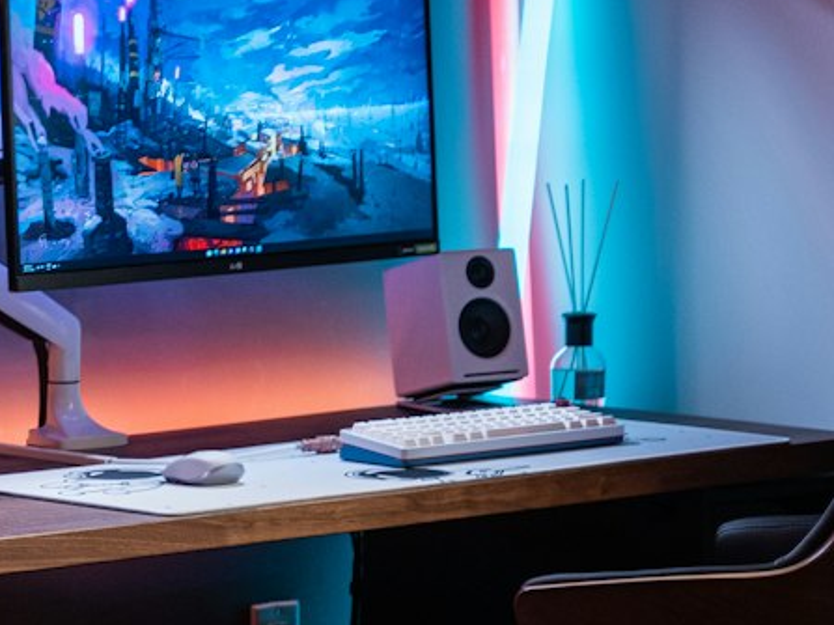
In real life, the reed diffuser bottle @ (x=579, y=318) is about 0.26 m long.
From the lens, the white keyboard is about 4.37 m away.
